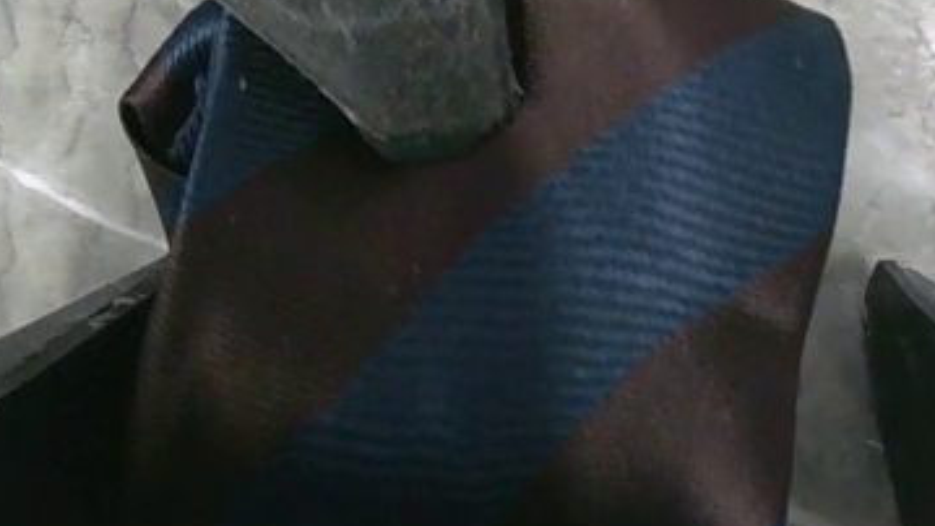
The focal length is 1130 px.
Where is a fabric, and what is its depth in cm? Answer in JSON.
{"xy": [462, 420], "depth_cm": 9.6}
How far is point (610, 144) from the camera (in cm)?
10.2
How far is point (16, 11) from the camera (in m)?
0.171
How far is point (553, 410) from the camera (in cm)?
9.6
